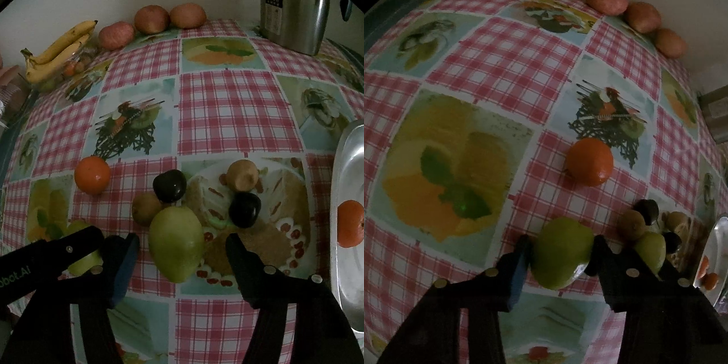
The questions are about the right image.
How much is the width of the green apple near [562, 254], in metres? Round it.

0.04m

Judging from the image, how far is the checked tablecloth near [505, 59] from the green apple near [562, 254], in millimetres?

178mm

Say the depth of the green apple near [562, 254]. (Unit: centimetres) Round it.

10cm

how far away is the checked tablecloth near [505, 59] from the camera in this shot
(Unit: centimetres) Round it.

13cm

